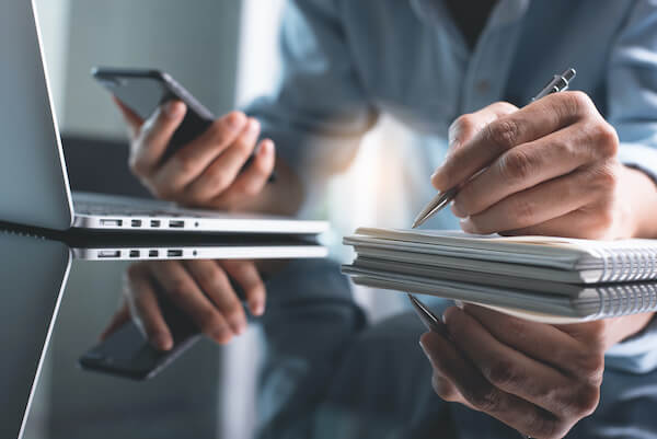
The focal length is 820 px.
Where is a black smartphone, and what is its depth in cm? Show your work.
Location: (154, 95)
Endpoints: (95, 67), (275, 176)
Apparent size = sqrt((275 - 95)^2 + (176 - 67)^2) = 210 px
True size: about 15.2 cm
Depth = focal length * true size / apparent size = 820 * 15.2 / 210 = 59.4 cm
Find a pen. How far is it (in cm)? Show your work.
Location: (451, 193)
Endpoints: (414, 228), (574, 70)
Apparent size = sqrt((574 - 414)^2 + (228 - 70)^2) = 225 px
True size: about 11.6 cm
Depth = focal length * true size / apparent size = 820 * 11.6 / 225 = 42.3 cm
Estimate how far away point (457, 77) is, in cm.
80.8
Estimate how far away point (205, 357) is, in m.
0.336
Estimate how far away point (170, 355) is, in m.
0.329
